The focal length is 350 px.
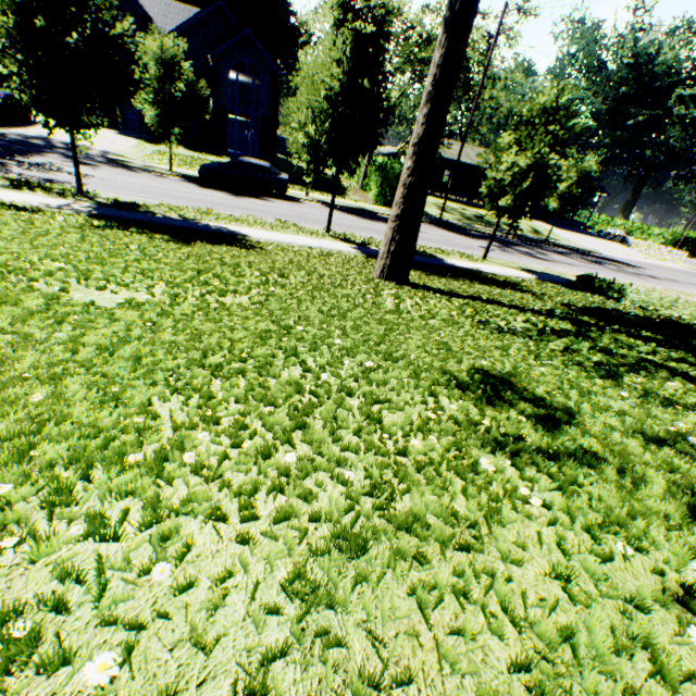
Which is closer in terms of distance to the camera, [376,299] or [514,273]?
[376,299]

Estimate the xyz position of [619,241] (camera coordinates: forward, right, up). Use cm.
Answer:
(4181, 3260, 1274)

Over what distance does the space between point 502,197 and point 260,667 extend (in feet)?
51.5

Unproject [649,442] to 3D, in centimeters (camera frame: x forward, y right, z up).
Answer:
(285, 247, -77)

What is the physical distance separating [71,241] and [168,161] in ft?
73.3

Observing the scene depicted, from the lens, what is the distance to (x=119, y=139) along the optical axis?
2617 centimetres

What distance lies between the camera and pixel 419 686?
1212 millimetres

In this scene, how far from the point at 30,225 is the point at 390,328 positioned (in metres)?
7.85

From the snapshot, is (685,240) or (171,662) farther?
(685,240)

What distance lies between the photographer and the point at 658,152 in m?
78.1

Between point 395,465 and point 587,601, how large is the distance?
1.08m

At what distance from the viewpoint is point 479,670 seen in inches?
49.0

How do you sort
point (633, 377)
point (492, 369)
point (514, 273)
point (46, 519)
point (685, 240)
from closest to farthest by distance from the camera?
point (46, 519)
point (492, 369)
point (633, 377)
point (514, 273)
point (685, 240)

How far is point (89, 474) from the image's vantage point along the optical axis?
1684mm

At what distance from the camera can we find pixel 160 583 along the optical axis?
4.42ft

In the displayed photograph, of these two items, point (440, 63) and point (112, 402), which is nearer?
point (112, 402)

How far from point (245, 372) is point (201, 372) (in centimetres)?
36

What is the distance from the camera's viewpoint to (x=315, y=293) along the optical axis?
5754mm

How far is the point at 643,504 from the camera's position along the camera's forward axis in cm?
217

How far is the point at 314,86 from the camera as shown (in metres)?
10.4

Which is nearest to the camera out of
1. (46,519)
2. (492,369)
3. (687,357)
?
(46,519)

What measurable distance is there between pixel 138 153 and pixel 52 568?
98.1 ft

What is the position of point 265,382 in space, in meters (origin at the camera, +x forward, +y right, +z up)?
(2.69, -0.64, -0.26)
